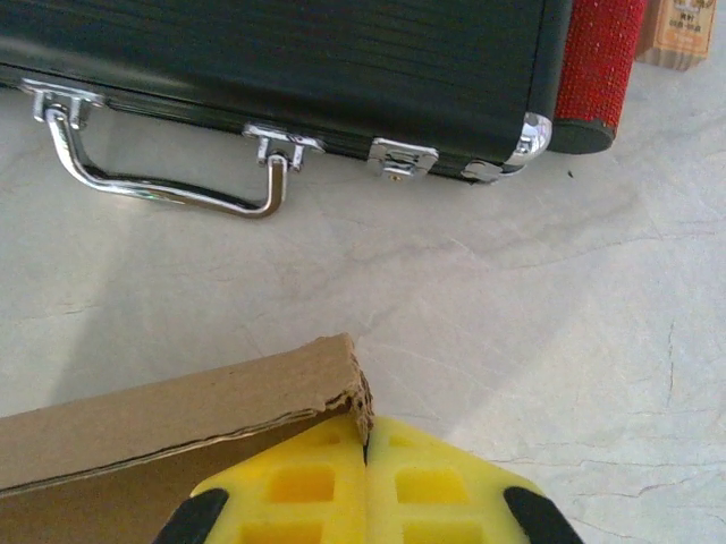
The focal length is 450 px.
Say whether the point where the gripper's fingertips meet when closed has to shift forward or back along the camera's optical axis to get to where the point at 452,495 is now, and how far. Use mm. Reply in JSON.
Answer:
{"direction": "back", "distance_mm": 22}

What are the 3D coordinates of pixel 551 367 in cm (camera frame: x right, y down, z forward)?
(9.8, 4.8, 22.5)

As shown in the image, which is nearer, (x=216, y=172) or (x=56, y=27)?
(x=56, y=27)

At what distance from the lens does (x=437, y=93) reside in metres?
0.16

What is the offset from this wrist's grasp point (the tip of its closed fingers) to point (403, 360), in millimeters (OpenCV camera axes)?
(21, 8, 128)

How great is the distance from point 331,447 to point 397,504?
19 millimetres

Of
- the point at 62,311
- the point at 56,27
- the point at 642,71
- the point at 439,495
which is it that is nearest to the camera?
the point at 439,495

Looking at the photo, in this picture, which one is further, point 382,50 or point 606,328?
point 606,328

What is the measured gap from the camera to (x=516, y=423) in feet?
0.73

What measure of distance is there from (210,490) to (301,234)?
0.536 ft

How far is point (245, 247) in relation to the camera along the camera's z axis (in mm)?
218

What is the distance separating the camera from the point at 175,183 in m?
0.21

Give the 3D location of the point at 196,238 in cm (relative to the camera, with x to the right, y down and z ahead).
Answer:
(-7.8, -1.7, 21.7)

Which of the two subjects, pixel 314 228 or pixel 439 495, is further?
pixel 314 228

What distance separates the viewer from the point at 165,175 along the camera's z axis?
0.707ft

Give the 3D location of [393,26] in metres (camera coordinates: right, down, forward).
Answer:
(0.013, -0.089, 0.159)

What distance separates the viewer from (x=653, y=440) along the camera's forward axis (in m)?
0.23

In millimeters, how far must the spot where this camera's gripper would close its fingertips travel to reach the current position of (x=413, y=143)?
117

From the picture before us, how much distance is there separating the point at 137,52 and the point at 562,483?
0.874ft

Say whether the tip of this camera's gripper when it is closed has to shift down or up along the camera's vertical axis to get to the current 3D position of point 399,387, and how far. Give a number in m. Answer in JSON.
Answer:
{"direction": "down", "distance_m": 0.021}

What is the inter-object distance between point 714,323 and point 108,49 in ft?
0.99

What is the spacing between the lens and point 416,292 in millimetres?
222

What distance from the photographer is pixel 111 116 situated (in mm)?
215

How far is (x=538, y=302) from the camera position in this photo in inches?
8.87

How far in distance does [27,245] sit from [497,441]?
0.25 m

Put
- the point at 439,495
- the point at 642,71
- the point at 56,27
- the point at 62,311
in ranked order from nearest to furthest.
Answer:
the point at 439,495, the point at 56,27, the point at 62,311, the point at 642,71

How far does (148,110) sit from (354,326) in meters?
0.14
